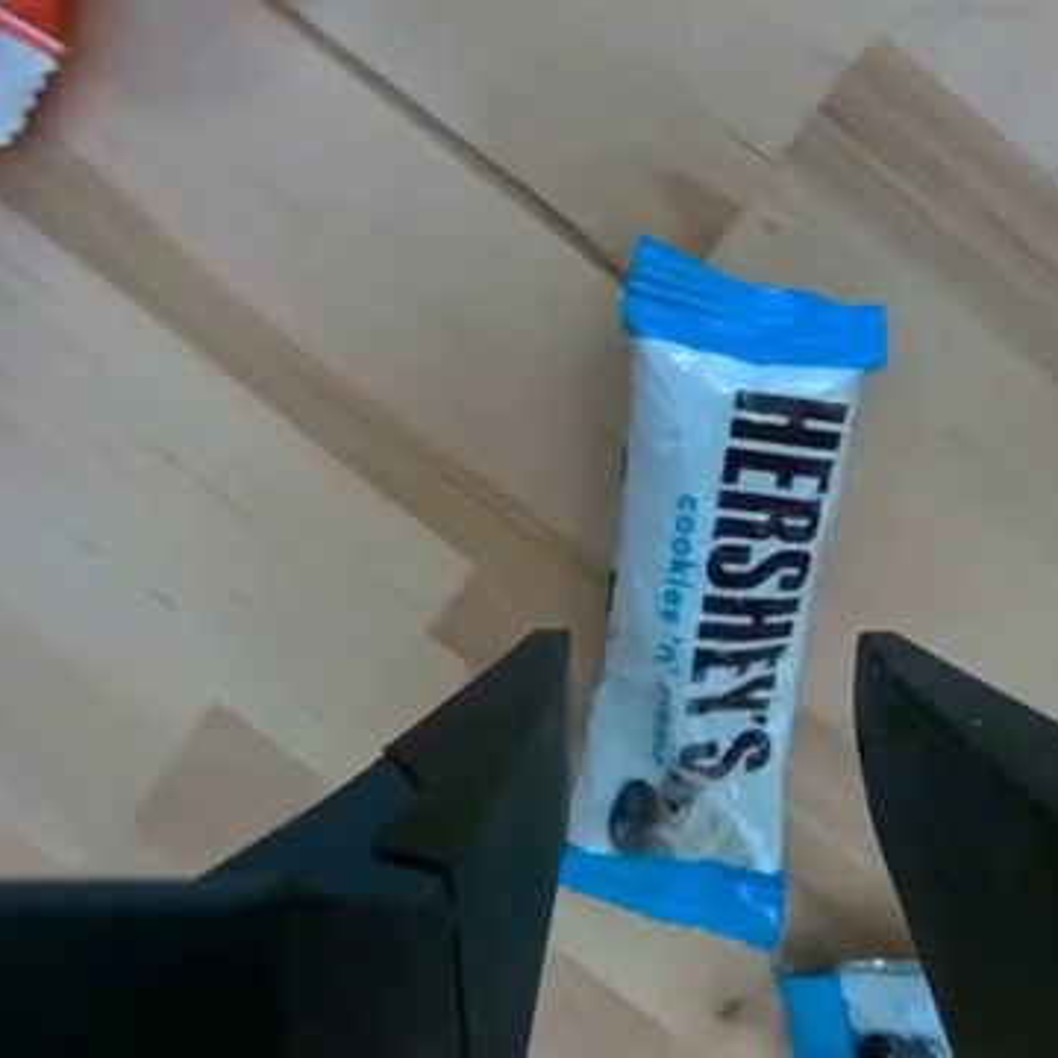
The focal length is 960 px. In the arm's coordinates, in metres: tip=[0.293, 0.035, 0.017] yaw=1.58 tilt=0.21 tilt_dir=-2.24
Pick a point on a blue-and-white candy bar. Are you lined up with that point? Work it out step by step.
Blue-and-white candy bar: pixel (736, 556)
Going straight down, the gripper lands at: (749, 648)
Offset right in the picture ≈ -0.002 m
Offset up in the picture ≈ 0.012 m
Picture right, in the arm's axes = (cos(yaw), sin(yaw)) = (cos(1.58), sin(1.58)) = (-0.009, 1.000)
Picture up, in the arm's axes = (-sin(yaw), cos(yaw)) = (-1.000, -0.009)
Move = offset right × picture right + offset up × picture up = -0.002 × (-0.009, 1.000) + 0.012 × (-1.000, -0.009) = (-0.012, -0.002) m
Goal = tip + move = (0.293, 0.035) + (-0.012, -0.002) = (0.281, 0.033) m
Distance to move = √((-0.012)² + (-0.002)²) = 0.012 m
Lined up (within 0.02 m)? 0.012 < 0.02, so yes
